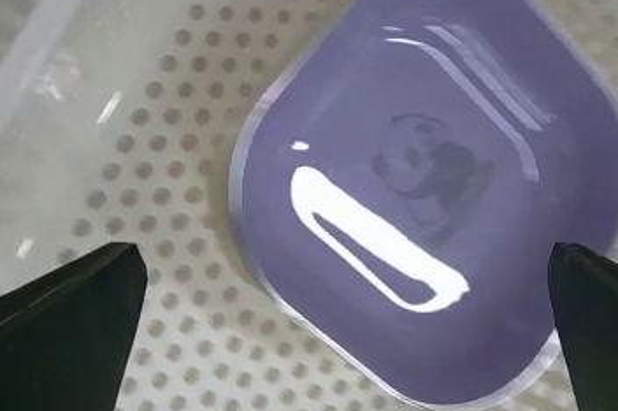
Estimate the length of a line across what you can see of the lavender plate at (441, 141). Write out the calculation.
True size ≈ 14.5 cm
Opposite edges: (314, 329), (571, 49)
Size in pixels = √((571 − 314)² + (329 − 49)²) = 380 px
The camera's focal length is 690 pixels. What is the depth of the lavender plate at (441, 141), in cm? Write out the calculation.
Depth = focal length × true size ÷ size in pixels = 690 × 14.5 ÷ 380 = 26.3 cm
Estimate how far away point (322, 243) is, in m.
0.255
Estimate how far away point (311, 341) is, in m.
0.299
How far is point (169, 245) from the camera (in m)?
0.272
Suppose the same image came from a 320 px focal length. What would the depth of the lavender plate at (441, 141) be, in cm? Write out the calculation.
Depth = focal length × true size ÷ size in pixels = 320 × 14.5 ÷ 380 = 12.2 cm
